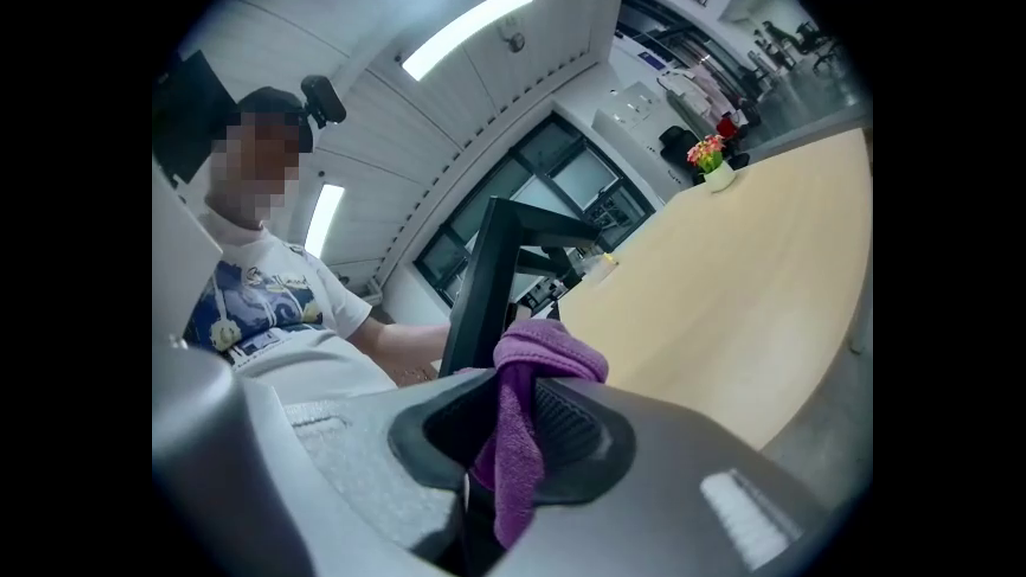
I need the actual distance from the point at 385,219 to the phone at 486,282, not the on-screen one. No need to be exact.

276 centimeters.

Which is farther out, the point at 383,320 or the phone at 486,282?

The point at 383,320.

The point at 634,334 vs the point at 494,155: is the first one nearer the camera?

Yes.

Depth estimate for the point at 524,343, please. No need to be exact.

10 centimeters.

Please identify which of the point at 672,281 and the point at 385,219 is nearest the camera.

The point at 672,281.

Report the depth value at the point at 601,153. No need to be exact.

202 centimeters.

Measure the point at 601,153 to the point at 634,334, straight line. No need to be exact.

280 centimeters.

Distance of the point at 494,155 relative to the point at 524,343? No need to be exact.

290 centimeters.

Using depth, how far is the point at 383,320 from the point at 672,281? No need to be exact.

383 centimeters.

